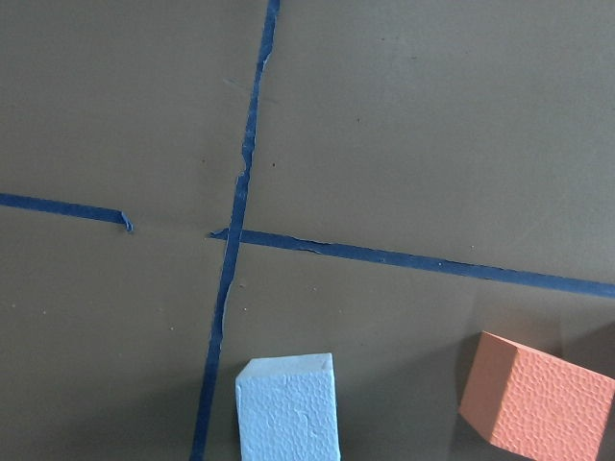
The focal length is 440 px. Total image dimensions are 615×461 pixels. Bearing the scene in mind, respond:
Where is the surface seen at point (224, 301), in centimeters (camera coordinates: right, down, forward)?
(-6.3, 5.4, 33.3)

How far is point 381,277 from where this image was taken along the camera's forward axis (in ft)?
1.079

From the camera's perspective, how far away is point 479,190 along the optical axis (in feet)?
1.084

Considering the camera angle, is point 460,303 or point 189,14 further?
point 189,14

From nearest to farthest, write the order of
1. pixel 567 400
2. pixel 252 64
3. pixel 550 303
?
pixel 567 400
pixel 550 303
pixel 252 64

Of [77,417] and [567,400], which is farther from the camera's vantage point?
[77,417]

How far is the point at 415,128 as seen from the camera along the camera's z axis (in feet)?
1.103

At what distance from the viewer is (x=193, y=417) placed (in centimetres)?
32.8

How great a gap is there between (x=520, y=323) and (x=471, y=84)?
7.14 inches

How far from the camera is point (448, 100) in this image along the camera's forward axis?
0.336m

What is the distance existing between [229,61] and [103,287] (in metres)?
0.199

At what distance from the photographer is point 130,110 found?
0.348 metres

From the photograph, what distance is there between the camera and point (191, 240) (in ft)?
1.108

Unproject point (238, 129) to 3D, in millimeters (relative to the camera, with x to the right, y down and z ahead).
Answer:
(-54, -77, 342)

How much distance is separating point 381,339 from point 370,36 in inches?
9.06

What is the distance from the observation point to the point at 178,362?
0.331m

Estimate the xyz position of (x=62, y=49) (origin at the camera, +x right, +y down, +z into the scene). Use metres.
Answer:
(-0.196, -0.144, 0.354)

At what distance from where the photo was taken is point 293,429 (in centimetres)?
26.5

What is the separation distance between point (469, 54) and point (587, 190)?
0.134m

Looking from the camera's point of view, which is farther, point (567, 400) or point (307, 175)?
point (307, 175)

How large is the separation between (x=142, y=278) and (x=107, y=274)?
2.8cm

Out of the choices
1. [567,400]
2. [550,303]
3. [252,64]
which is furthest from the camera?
[252,64]

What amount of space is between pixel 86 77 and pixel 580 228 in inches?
15.56
